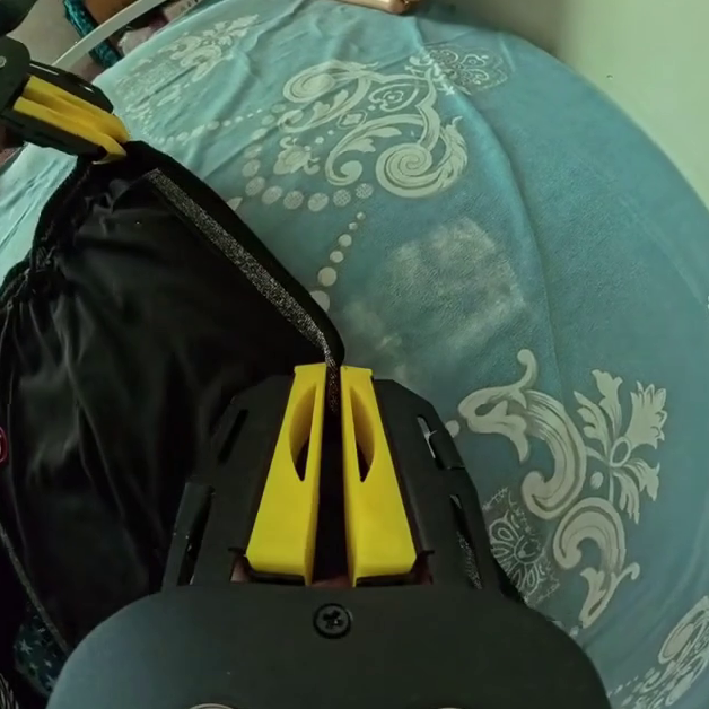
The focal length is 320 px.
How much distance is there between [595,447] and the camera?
0.828 feet

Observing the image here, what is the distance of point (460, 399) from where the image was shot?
0.890 feet

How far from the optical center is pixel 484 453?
0.260 m

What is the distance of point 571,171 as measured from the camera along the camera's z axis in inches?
12.41

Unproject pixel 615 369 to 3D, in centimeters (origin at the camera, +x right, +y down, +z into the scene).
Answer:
(26.9, 0.9, 26.6)

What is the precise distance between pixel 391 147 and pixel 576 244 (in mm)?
231

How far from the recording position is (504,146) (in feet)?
1.058

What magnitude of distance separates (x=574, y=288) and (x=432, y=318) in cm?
15.9

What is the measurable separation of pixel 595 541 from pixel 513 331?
22.9 centimetres

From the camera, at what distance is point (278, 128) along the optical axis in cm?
35.3

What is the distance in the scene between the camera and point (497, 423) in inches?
10.41

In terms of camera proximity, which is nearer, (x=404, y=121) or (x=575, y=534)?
(x=575, y=534)

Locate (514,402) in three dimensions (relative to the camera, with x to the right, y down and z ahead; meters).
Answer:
(0.145, 0.040, 0.267)

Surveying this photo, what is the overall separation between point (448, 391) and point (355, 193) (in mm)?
223

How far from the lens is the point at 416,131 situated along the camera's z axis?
13.11 inches

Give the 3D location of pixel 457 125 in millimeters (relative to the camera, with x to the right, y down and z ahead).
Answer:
(130, -283, 332)

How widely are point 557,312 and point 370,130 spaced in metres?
0.292

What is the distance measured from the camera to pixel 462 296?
289mm

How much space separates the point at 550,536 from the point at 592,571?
0.078 m

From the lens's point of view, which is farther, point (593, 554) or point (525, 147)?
point (525, 147)
